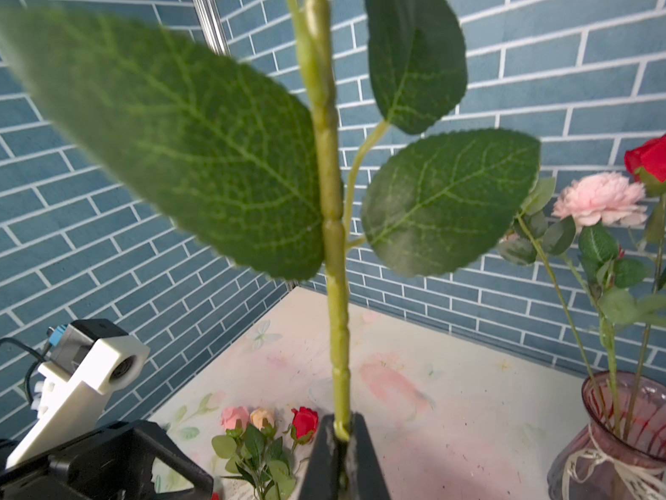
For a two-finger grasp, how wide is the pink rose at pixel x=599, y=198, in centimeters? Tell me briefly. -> 4.7 centimetres wide.
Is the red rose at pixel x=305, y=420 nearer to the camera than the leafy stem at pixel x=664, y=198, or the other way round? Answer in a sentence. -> That's the leafy stem.
